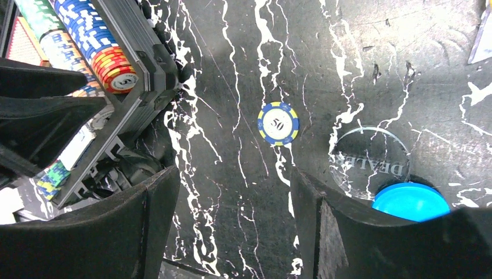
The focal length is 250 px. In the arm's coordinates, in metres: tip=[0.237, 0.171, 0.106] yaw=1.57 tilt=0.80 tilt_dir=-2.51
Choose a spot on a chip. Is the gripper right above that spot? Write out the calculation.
Chip: pixel (277, 116)
Spot straight below the gripper: (289, 139)
Offset right in the image ≈ -0.012 m
Offset up in the image ≈ 0.020 m
Image right, in the arm's axes = (cos(yaw), sin(yaw)) = (cos(1.57), sin(1.57)) = (0.001, 1.000)
Image up, in the arm's axes = (-sin(yaw), cos(yaw)) = (-1.000, 0.001)
Move = offset right × image right + offset up × image up = -0.012 × (0.001, 1.000) + 0.020 × (-1.000, 0.001) = (-0.020, -0.012) m
New position = tip + move = (0.237, 0.171) + (-0.020, -0.012) = (0.217, 0.159) m
Length of the move = √((-0.020)² + (-0.012)²) = 0.023 m
Lined up (within 0.02 m)? 0.023 ≥ 0.02, so no
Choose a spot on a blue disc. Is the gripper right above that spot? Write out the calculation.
Blue disc: pixel (409, 200)
Spot straight below the gripper: (289, 139)
Offset right in the image ≈ 0.096 m
Offset up in the image ≈ -0.030 m
Image right, in the arm's axes = (cos(yaw), sin(yaw)) = (cos(1.57), sin(1.57)) = (0.001, 1.000)
Image up, in the arm's axes = (-sin(yaw), cos(yaw)) = (-1.000, 0.001)
Move = offset right × image right + offset up × image up = 0.096 × (0.001, 1.000) + (-0.030) × (-1.000, 0.001) = (0.030, 0.096) m
New position = tip + move = (0.237, 0.171) + (0.030, 0.096) = (0.267, 0.267) m
Length of the move = √(0.030² + 0.096²) = 0.101 m
Lined up (within 0.02 m)? 0.101 ≥ 0.02, so no
